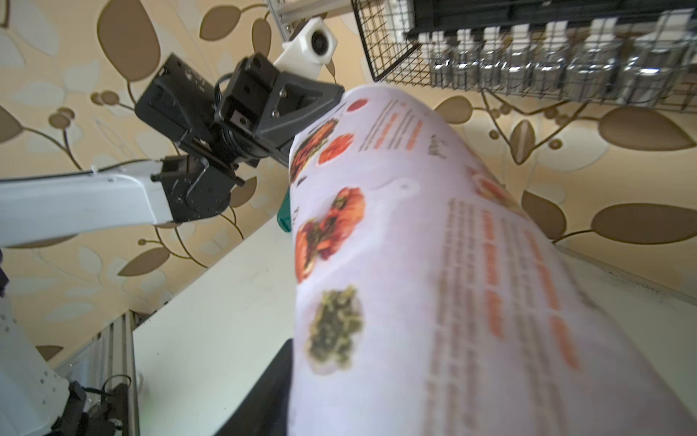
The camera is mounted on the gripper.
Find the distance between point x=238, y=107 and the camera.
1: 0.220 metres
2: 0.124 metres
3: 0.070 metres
1
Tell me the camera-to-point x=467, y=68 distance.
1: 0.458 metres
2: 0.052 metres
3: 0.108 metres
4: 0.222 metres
4
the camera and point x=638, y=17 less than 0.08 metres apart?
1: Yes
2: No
2
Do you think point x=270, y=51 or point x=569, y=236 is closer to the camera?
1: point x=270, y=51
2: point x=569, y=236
2
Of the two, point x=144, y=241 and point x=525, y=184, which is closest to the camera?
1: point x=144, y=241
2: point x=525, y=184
2
